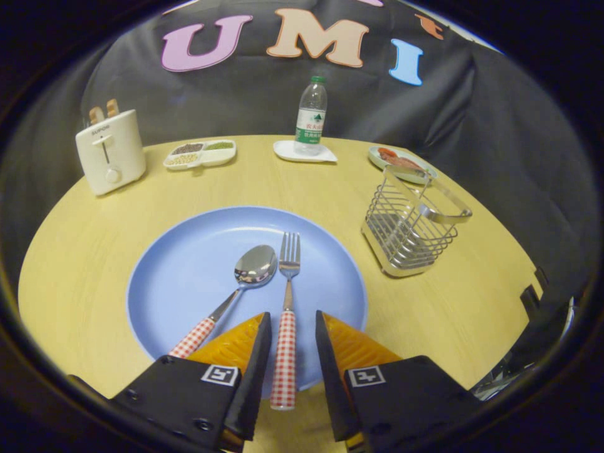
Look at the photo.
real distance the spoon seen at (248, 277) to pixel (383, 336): 5.5 in.
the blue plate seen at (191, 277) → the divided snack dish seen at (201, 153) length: 13.4 in.
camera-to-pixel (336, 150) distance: 21.0 in.
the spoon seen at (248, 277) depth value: 7.0 in.
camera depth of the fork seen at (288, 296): 6.3 in.
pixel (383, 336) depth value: 5.9 in.
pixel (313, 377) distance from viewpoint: 4.1 in.
